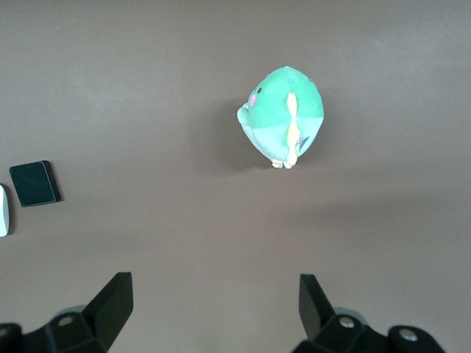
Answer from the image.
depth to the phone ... 21.7 inches.
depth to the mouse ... 22.3 inches.
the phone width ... 3.0 inches.
